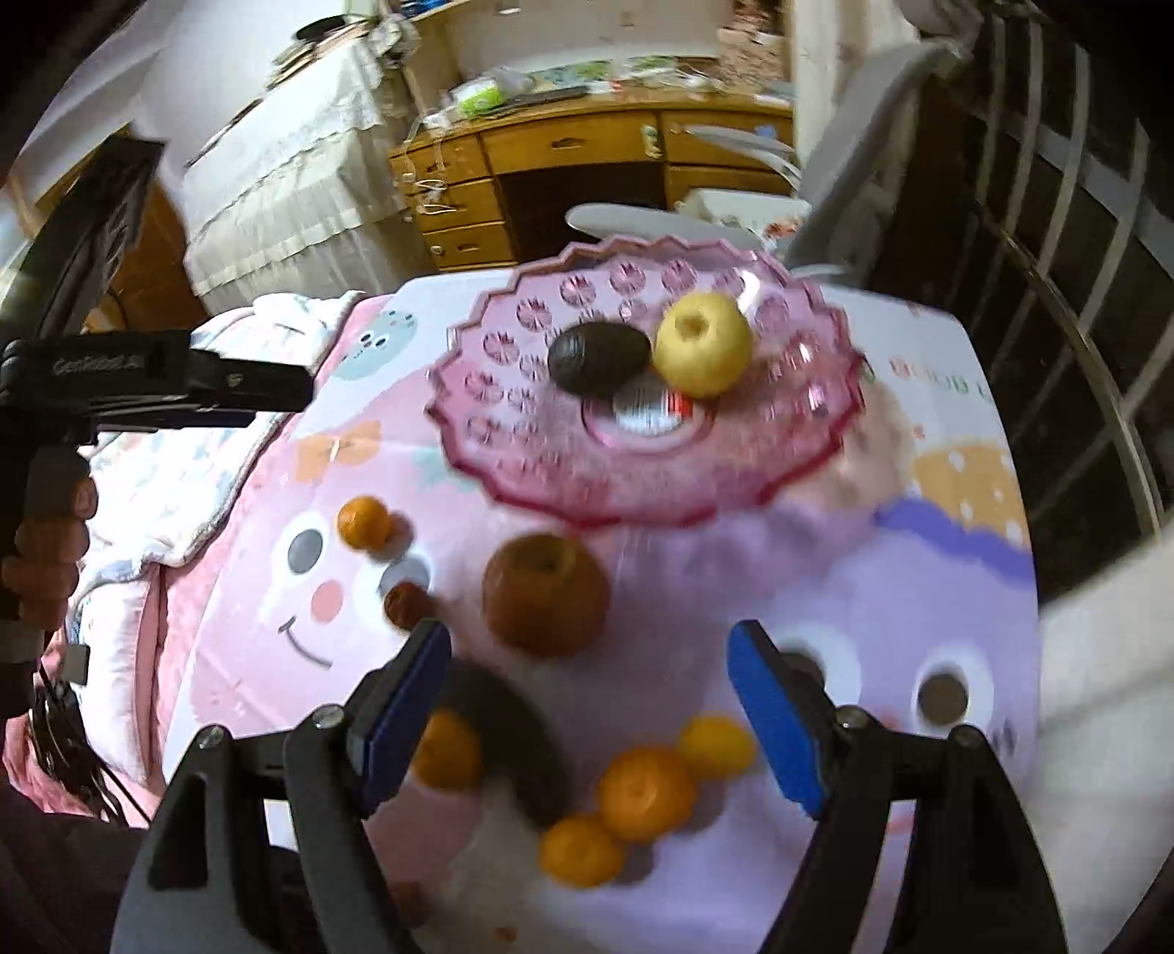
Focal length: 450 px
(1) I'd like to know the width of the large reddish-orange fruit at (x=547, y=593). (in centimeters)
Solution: It's about 6.1 cm across.
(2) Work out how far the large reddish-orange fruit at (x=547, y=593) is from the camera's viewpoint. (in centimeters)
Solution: Approximately 19.9 cm.
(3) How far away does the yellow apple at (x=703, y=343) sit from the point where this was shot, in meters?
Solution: About 0.260 m from the camera.
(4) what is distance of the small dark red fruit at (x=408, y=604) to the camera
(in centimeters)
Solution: Roughly 24.2 cm from the viewpoint.
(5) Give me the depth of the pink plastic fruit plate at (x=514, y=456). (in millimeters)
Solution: Its depth is about 264 mm.
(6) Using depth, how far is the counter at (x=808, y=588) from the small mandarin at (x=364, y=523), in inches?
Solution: About 10.9 in apart.
